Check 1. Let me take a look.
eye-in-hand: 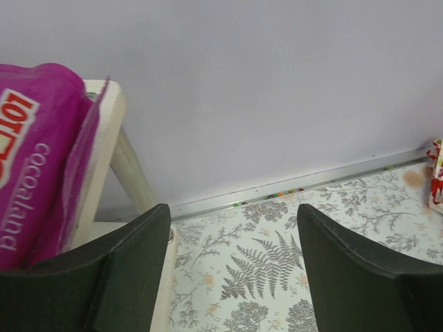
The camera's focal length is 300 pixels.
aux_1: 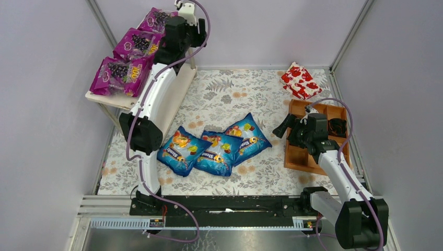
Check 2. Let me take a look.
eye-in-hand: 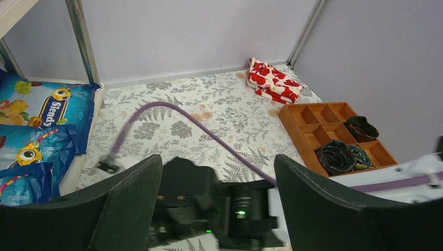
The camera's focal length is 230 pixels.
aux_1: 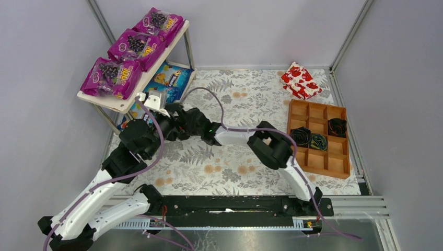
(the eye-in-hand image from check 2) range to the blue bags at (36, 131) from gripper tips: 403 mm
